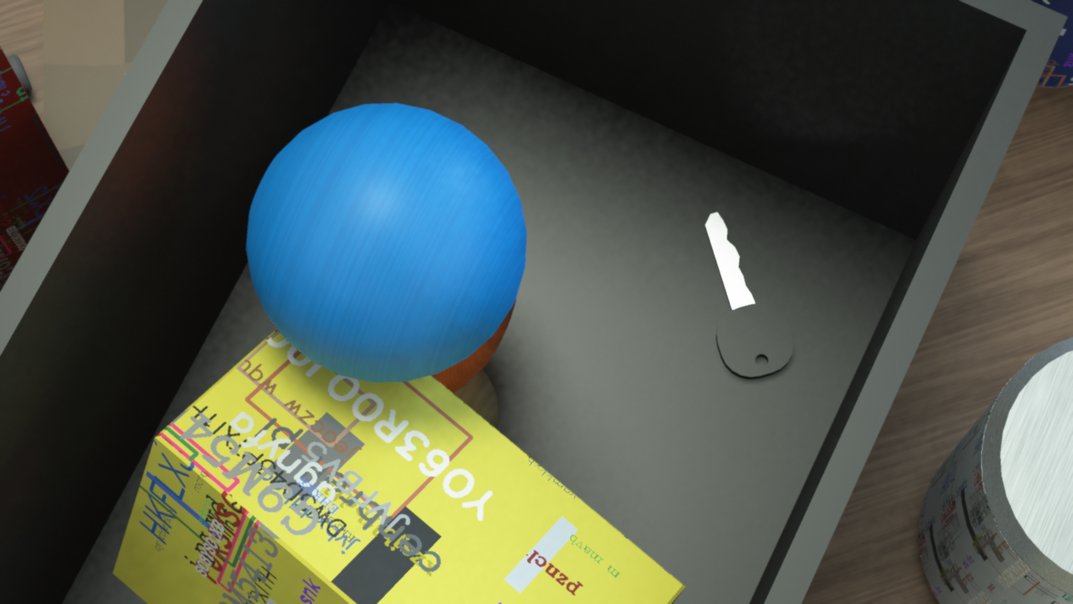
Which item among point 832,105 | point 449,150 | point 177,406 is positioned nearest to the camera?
point 449,150

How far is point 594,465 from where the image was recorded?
0.709 meters

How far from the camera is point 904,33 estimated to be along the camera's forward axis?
60.2cm

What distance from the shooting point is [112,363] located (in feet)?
2.083

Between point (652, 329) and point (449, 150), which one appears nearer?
point (449, 150)

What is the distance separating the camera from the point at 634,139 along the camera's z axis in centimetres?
73.9

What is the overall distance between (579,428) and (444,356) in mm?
161

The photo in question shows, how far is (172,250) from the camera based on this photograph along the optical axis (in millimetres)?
642

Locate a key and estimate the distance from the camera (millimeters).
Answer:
(746, 317), 719 millimeters

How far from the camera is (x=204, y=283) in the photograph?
68.8cm

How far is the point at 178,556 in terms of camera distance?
0.594m

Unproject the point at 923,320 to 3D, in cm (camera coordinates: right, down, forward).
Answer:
(9.1, 0.4, 54.9)

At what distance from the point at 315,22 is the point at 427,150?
143mm

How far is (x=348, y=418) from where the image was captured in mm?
582

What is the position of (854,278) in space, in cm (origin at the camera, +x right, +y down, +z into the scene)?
(9.9, -0.7, 72.6)

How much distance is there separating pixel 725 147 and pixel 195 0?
217mm

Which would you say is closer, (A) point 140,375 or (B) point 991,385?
(A) point 140,375

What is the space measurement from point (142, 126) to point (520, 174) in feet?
0.621
